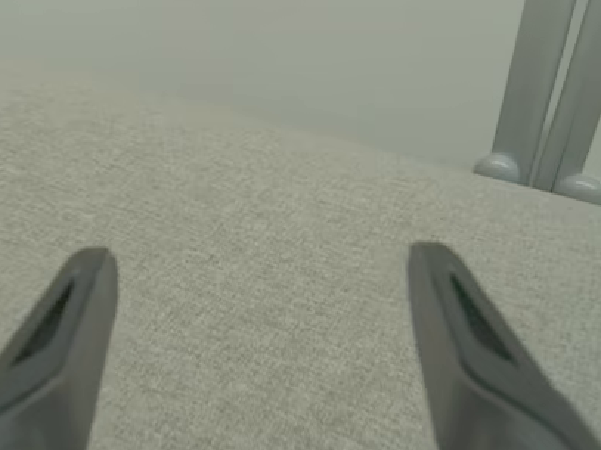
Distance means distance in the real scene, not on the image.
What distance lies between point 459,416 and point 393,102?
1.914 feet

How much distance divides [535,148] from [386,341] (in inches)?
17.47

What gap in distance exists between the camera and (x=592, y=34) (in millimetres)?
563

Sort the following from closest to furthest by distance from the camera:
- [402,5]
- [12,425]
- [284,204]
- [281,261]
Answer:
[12,425]
[281,261]
[284,204]
[402,5]

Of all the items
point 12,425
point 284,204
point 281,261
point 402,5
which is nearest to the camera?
point 12,425

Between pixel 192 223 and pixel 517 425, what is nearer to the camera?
pixel 517 425

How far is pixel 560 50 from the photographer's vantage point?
0.58m

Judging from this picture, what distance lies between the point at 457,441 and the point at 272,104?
63.2cm

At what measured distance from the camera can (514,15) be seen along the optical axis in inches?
22.66

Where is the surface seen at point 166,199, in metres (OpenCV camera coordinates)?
(-0.054, -0.010, 0.286)

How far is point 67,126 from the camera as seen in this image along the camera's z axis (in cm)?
34.6

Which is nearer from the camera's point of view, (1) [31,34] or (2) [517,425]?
(2) [517,425]

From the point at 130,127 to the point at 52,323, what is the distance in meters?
0.27

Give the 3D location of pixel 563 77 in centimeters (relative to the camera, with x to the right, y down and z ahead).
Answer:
(20.5, -11.6, 58.8)

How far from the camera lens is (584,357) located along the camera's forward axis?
0.744 ft

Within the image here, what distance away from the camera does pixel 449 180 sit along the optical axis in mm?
337

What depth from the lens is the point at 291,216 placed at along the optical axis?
28.3 cm

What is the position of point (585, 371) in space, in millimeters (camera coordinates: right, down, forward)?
(83, 43, 222)

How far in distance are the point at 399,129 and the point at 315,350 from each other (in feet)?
1.53

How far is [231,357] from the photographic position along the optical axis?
0.21 m

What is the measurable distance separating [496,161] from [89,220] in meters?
0.45

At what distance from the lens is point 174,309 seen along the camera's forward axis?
228 mm
